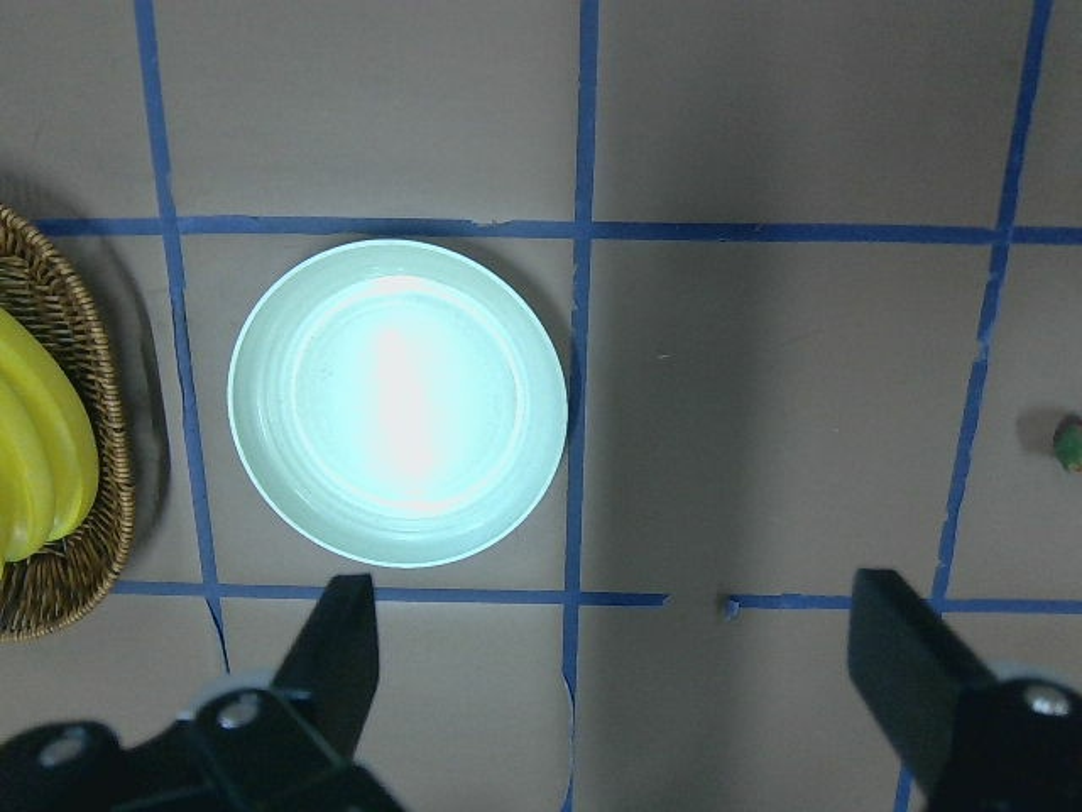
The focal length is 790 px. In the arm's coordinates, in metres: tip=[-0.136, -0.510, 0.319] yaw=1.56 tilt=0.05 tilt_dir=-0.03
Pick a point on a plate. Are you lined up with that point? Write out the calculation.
Plate: pixel (399, 396)
Spot straight below the gripper: (586, 331)
Gap right in the image ≈ -0.112 m
Gap up in the image ≈ -0.036 m
Image right, in the arm's axes = (cos(yaw), sin(yaw)) = (cos(1.56), sin(1.56)) = (0.011, 1.000)
Image up, in the arm's axes = (-sin(yaw), cos(yaw)) = (-1.000, 0.011)
Move = gap right × image right + gap up × image up = -0.112 × (0.011, 1.000) + (-0.036) × (-1.000, 0.011) = (0.035, -0.112) m
Goal = tip + move = (-0.136, -0.510) + (0.035, -0.112) = (-0.101, -0.622) m
Distance to move = √(0.035² + (-0.112)²) = 0.117 m
Lined up (within 0.02 m)? 0.117 ≥ 0.02, so no
